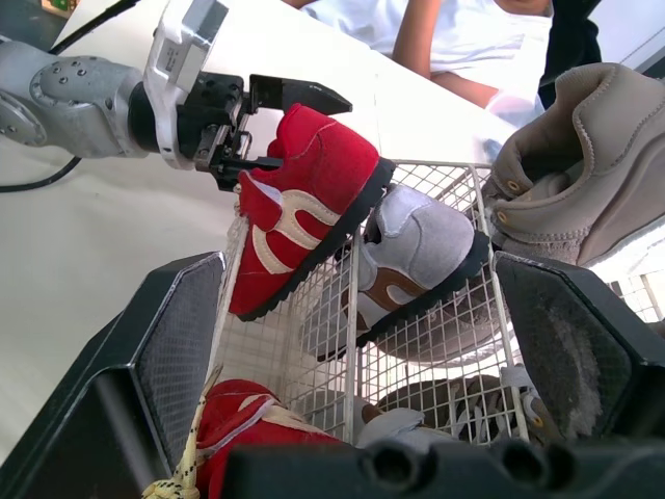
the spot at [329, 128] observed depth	216 mm
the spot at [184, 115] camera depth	248 mm
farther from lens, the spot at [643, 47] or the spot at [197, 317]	The spot at [643, 47]
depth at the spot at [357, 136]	220 mm
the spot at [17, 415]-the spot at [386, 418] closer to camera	The spot at [386, 418]
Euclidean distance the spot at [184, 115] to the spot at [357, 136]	112 mm
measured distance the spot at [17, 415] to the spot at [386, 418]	229 mm
